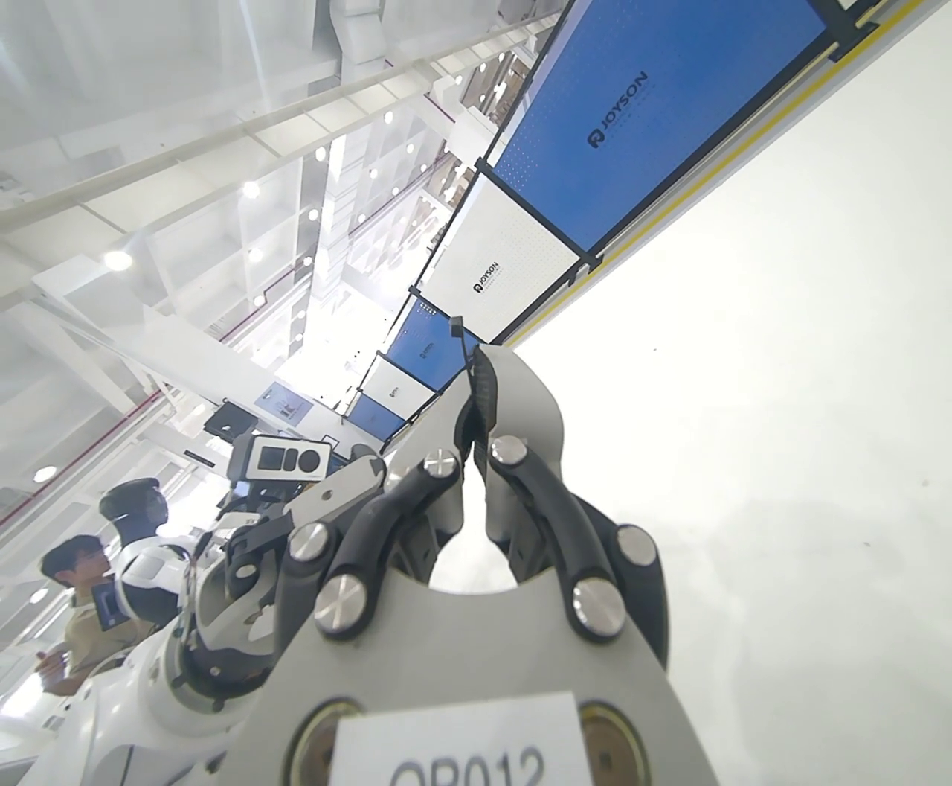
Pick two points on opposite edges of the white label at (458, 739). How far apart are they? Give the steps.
True span ~ 3.4 cm
Edges: (336, 739), (581, 739)
Apparent span = 581 - 336 = 245 px
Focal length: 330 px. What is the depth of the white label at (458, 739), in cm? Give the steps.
Distance = focal length * true span / apparent span = 330 * 3.4 / 245 = 4.6 cm
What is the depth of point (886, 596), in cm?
11.0
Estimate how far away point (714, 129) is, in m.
1.529
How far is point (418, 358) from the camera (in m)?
3.052
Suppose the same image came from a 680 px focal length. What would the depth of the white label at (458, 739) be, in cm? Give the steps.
Distance = focal length * true span / apparent span = 680 * 3.4 / 245 = 9.4 cm
